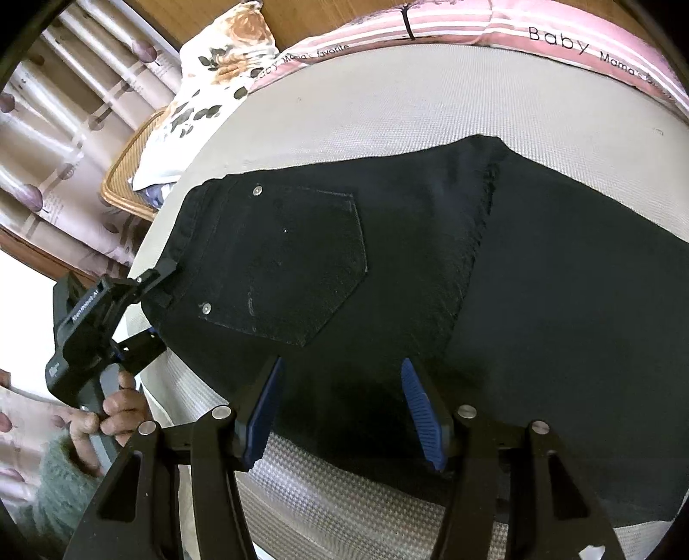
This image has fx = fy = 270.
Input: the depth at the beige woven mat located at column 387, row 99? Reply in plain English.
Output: The beige woven mat located at column 387, row 99 sits 245 mm from the camera.
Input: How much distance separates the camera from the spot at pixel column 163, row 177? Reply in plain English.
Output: Looking through the camera, the spot at pixel column 163, row 177 is about 577 mm away.
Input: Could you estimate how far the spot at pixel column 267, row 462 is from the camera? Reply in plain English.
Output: The spot at pixel column 267, row 462 sits 149 mm from the camera.
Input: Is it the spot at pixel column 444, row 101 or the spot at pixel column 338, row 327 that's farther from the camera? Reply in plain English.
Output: As for the spot at pixel column 444, row 101 and the spot at pixel column 338, row 327, the farther away is the spot at pixel column 444, row 101.
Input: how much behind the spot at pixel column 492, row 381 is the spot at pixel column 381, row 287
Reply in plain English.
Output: The spot at pixel column 381, row 287 is farther from the camera than the spot at pixel column 492, row 381 by 44 mm.
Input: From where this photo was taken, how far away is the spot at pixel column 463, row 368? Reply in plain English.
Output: In camera coordinates, the spot at pixel column 463, row 368 has a depth of 113 mm.
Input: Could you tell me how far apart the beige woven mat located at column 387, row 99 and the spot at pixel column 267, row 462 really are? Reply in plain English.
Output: Going straight from the beige woven mat located at column 387, row 99 to the spot at pixel column 267, row 462 covers 367 mm.
